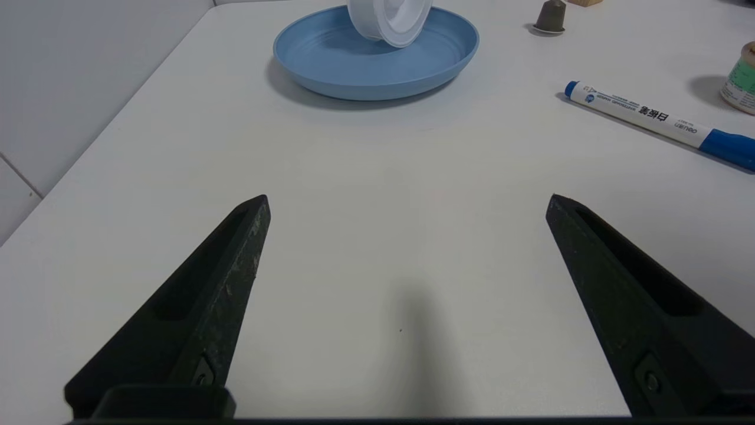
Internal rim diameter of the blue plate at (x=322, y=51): 184 millimetres
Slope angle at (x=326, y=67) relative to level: 3°
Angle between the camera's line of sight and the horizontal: 45°
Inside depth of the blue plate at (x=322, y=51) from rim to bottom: 22 millimetres
